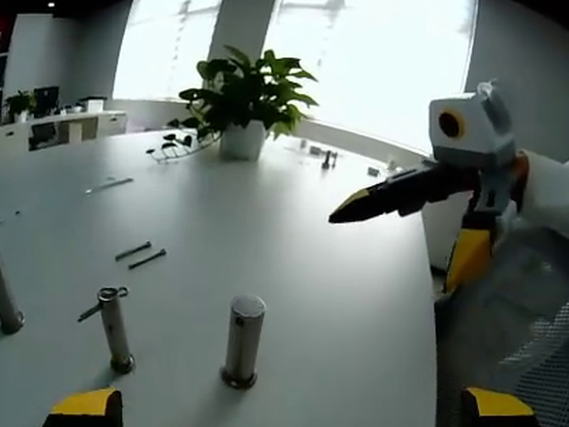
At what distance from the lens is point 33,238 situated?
0.926ft

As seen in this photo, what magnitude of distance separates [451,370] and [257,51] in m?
2.909

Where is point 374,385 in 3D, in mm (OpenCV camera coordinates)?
(71, 131, 195)

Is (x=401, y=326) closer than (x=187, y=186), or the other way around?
(x=401, y=326)

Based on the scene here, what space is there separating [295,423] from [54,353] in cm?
18.4

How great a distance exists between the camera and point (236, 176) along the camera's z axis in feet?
2.310

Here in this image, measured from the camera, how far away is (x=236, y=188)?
1.978 feet

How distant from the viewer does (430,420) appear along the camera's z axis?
164mm

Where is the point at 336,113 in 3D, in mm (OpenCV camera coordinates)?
(442, -883, 2456)

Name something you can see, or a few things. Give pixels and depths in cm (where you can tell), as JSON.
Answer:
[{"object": "potted plant", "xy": [243, 99], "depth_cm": 81.5}, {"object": "grey mesh chair", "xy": [548, 332]}]

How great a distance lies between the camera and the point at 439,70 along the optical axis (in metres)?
2.012

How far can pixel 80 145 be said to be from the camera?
0.840 m

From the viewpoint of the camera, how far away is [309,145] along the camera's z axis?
1.557 m

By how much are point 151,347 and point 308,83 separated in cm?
264.0

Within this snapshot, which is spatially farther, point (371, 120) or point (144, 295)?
point (371, 120)

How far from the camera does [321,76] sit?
2.423m

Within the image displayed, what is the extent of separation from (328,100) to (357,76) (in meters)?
0.340

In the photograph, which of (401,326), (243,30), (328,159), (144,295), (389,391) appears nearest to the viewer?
(389,391)
